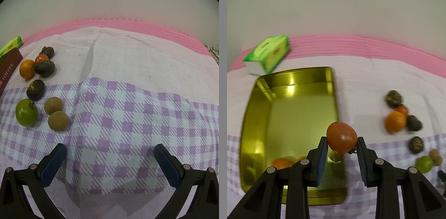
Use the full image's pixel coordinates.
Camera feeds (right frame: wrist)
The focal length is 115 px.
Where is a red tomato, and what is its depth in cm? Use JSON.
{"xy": [341, 137], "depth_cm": 11.0}
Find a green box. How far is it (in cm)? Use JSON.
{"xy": [269, 54], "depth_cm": 22.6}
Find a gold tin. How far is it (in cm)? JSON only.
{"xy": [250, 114], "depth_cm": 16.9}
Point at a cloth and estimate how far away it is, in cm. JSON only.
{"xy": [361, 88], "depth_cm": 25.7}
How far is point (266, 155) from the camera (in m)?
0.171
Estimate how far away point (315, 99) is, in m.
0.233
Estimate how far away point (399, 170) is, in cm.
6.9
